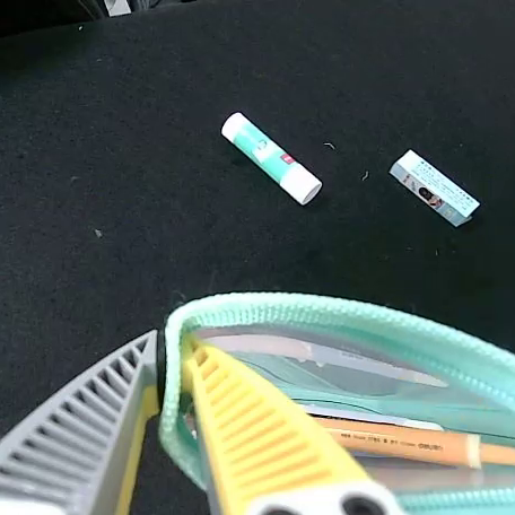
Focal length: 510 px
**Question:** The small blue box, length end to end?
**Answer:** Approximately 5.1 cm.

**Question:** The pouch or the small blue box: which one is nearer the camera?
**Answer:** The pouch.

